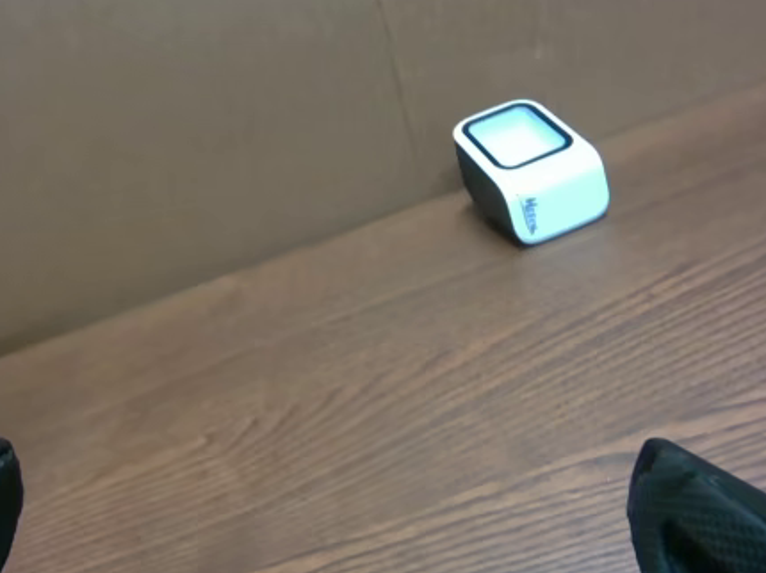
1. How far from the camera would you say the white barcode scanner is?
48.1 centimetres.
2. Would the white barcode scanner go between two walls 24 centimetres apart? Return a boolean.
True
